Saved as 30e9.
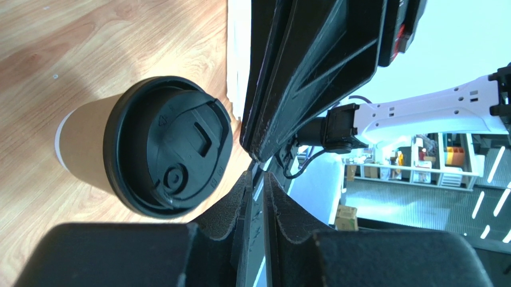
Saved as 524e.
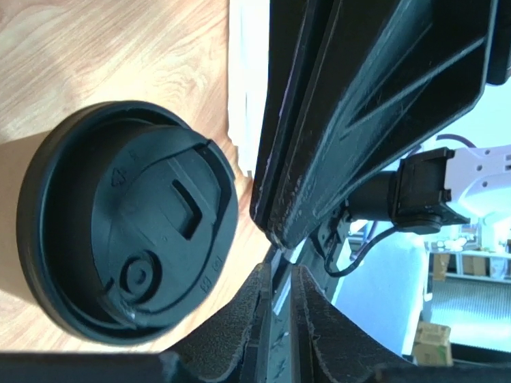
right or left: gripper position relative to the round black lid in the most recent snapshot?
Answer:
right
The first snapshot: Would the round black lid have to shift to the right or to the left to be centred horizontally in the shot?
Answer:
right
